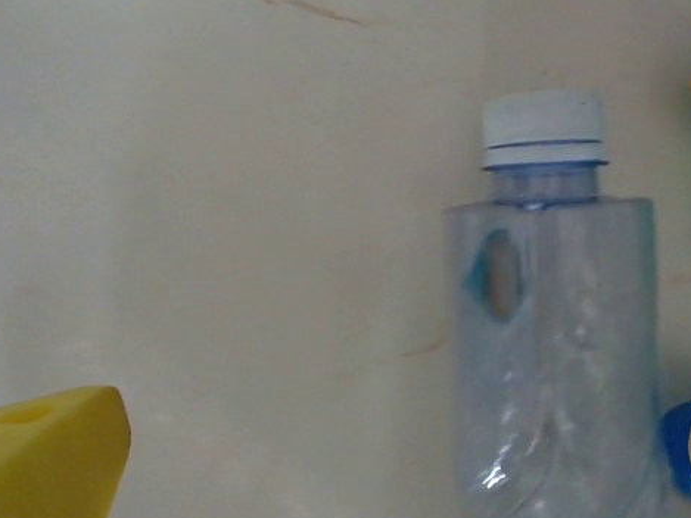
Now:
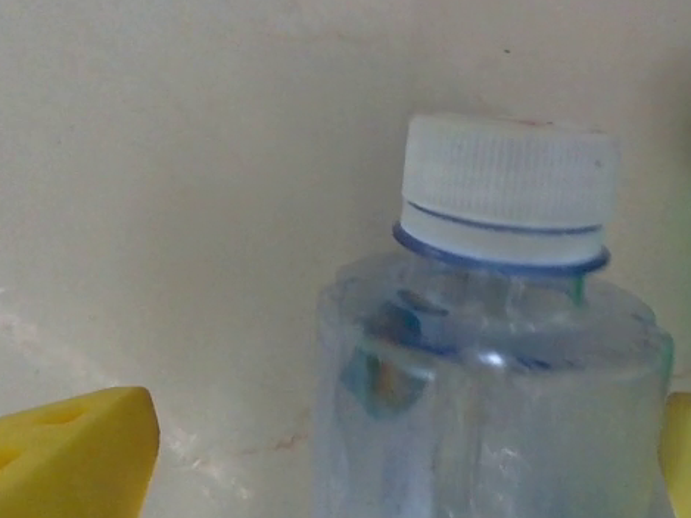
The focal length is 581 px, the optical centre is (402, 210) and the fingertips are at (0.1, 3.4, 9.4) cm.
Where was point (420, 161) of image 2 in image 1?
[489, 122]
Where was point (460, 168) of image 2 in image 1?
[509, 119]
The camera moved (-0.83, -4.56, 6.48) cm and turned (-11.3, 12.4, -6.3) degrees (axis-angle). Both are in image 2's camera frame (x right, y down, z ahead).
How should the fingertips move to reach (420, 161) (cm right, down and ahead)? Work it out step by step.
Same point in image 1: (489, 122)
Lens distortion: small
With the camera's turn undone = (489, 122) rotated by (11.3, -12.4, 6.3) degrees = (380, 5)
Parallax in y = 5 - 161 = -156 px
Pixels from centre = 5 - 210 = -205 px
Depth = (focal length * move down - pixels from centre * move ahead) / parallax = (581 * (-4.56) - (-205) * 6.48) / (-156) = (-2649.36 - (-1328.4)) / (-156) = -1320.96 / (-156) = 8.5 cm
Right of the camera = (x - centre x) * depth / focal length = (420 - 402) * 8.5 / 581 = 0.3 cm
Down from the camera = (y - centre y) * depth / focal length = (161 - 210) * 8.5 / 581 = -0.7 cm
From the fingertips = (right, down, depth) - fingertips = (0.3, -0.7, 8.5) - (0.1, 3.4, 9.4) = (0.2, -4.1, -0.9) cm
Between the fingers? no
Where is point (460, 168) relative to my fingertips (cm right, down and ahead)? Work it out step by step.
Same point in image 1: (509, 119)
Lens distortion: small
With the camera's turn undone = (509, 119) rotated by (11.3, -12.4, 6.3) degrees = (400, 5)
Parallax in y = 5 - 168 = -163 px
Pixels from centre = 5 - 210 = -205 px
Depth = (focal length * move down - pixels from centre * move ahead) / parallax = (581 * (-4.56) - (-205) * 6.48) / (-163) = (-2649.36 - (-1328.4)) / (-163) = -1320.96 / (-163) = 8.1 cm
Right of the camera = (x - centre x) * depth / focal length = (460 - 402) * 8.1 / 581 = 0.8 cm
Down from the camera = (y - centre y) * depth / focal length = (168 - 210) * 8.1 / 581 = -0.6 cm
From the fingertips = (right, down, depth) - fingertips = (0.8, -0.6, 8.1) - (0.1, 3.4, 9.4) = (0.7, -4.0, -1.3) cm
Between the fingers? no
